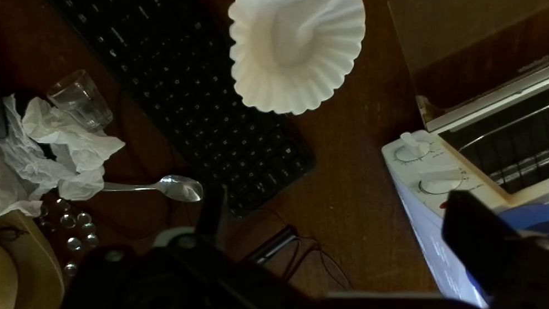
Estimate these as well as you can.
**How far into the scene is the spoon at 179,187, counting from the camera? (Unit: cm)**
53.8 cm

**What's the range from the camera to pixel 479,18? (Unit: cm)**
49.6 cm

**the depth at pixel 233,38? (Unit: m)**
0.439 m

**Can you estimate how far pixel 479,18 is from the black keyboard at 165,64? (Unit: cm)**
37.4 cm

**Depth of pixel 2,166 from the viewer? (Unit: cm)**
49.2 cm

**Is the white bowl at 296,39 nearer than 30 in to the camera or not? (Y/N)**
Y

